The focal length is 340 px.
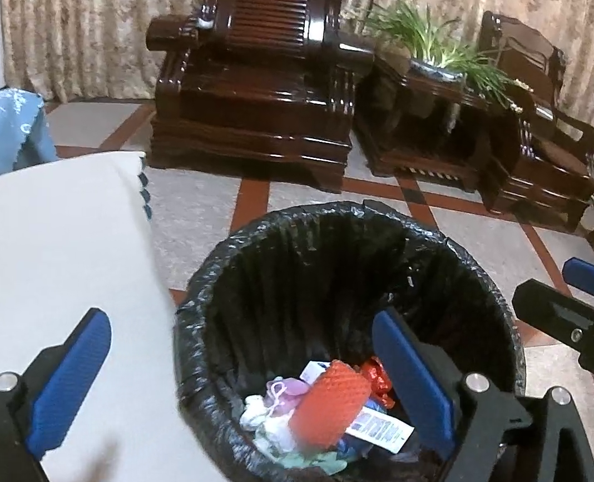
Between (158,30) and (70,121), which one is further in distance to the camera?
(70,121)

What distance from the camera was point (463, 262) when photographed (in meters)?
0.378

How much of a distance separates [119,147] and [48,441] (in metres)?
1.659

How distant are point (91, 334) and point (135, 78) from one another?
225.3 centimetres

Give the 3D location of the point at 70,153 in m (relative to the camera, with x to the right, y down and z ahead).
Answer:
(-1.072, -0.418, 1.342)

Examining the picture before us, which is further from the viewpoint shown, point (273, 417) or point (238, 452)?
point (273, 417)

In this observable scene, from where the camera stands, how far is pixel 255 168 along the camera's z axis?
1.448 meters

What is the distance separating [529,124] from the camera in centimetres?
132.6

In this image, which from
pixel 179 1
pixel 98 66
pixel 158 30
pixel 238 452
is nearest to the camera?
pixel 238 452

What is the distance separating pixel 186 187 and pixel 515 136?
154.6cm

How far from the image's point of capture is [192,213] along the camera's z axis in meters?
1.167

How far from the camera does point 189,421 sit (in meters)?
0.219

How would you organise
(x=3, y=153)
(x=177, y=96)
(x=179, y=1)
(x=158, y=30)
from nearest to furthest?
(x=3, y=153)
(x=158, y=30)
(x=177, y=96)
(x=179, y=1)

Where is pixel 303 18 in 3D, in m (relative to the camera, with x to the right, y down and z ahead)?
(0.073, -1.116, 1.474)

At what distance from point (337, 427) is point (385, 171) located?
1383mm

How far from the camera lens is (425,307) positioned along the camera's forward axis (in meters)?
0.417

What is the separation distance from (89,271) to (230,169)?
1154mm

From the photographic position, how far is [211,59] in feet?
4.942

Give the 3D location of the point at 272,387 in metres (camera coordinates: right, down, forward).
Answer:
(-0.026, 0.184, 0.404)

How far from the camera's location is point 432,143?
1724 mm

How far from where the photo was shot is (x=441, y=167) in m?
1.604

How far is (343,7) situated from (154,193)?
1403 mm

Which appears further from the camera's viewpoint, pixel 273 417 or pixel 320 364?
pixel 320 364
